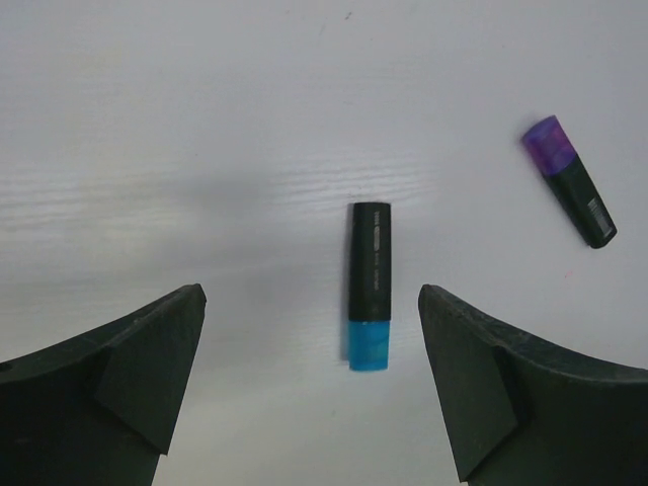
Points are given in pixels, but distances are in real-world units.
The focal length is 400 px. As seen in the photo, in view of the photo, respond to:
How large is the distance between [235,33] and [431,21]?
0.123 meters

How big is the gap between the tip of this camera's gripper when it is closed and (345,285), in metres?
0.103

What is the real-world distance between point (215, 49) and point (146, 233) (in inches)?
4.26

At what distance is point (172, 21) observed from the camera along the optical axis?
20.9cm

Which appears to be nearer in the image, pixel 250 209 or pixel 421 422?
pixel 250 209

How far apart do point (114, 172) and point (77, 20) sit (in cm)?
7.7

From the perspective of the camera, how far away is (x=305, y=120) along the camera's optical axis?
23.3 cm

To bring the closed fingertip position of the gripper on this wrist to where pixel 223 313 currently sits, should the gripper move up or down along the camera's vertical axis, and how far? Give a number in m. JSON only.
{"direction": "down", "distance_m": 0.022}

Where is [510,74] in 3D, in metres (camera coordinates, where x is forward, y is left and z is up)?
(0.266, -0.124, 0.118)

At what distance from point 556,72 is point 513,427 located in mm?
282

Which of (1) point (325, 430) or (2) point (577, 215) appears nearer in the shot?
(1) point (325, 430)

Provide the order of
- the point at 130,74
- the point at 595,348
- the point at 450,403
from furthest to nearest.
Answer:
the point at 595,348 → the point at 130,74 → the point at 450,403

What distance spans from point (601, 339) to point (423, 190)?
0.647 ft

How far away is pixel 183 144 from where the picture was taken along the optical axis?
0.713ft

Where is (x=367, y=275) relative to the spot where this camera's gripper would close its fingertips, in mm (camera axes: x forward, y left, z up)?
(89, -30, 0)

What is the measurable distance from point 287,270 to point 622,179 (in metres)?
0.266

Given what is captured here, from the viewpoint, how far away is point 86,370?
0.259 ft

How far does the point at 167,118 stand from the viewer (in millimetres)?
214

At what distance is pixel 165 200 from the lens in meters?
0.218

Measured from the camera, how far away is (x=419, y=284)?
0.866 feet

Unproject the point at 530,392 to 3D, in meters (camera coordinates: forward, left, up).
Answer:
(0.072, -0.037, -0.026)

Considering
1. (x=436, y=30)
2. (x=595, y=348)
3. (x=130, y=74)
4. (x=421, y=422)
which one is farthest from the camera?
(x=595, y=348)

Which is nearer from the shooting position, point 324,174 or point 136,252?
point 136,252

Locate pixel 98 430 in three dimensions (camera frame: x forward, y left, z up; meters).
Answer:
(0.083, 0.048, -0.039)

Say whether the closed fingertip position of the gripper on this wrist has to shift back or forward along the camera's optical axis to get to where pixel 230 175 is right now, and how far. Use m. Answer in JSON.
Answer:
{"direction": "forward", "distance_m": 0.076}

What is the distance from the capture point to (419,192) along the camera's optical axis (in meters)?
0.257

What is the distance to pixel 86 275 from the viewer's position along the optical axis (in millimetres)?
211
